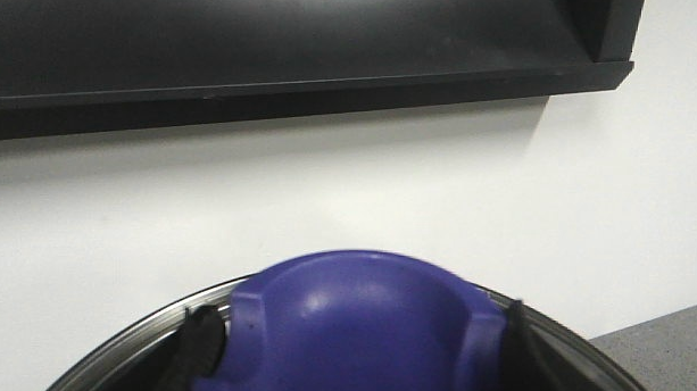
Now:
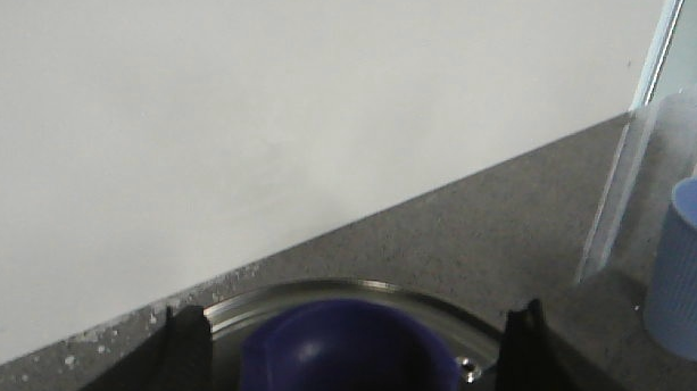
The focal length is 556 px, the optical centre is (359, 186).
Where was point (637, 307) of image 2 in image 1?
out of view
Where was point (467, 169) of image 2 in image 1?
[591, 332]
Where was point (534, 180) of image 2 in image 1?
[657, 348]
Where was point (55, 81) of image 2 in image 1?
[300, 251]
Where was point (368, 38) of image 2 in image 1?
[512, 222]
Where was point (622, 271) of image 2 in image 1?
out of view
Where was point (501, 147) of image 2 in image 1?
[623, 314]
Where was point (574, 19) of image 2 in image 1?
[689, 208]
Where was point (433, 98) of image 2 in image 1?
[562, 269]
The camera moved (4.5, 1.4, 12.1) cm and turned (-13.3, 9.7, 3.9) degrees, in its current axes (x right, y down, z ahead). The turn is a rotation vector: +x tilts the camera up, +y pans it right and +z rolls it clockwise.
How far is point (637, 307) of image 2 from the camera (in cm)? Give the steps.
Match in image 1: out of view, so can't triangulate
Depth by eye: about 42.3 cm
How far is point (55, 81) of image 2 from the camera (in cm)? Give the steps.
Match in image 1: (300, 251)
Lens distortion: small
With the camera's turn undone = (300, 251) rotated by (13.3, -9.7, -3.9) degrees = (202, 128)
Parallax in x = 202 - 55 = 147 px
Pixels from centre = 202 - 359 = -157 px
Depth = (focal length * move right - pixels from centre * move ahead) / parallax = (556 * 4.5 - (-157) * 12.1) / 147 = (2502 - (-1899.7)) / 147 = 4401.7 / 147 = 29.9 cm
